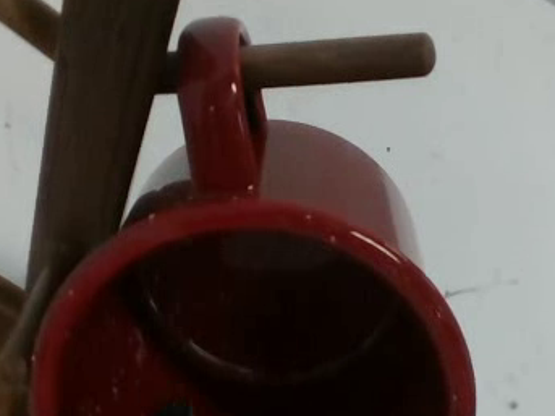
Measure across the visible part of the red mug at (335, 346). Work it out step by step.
Real size ≈ 8.9 cm
Opposite edges: (114, 238), (473, 413)
Size in pixels = √((473 − 114)² + (413 − 238)²) = 399 px
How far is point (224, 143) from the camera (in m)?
0.210
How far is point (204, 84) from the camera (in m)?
0.212
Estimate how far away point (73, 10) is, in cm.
20.2
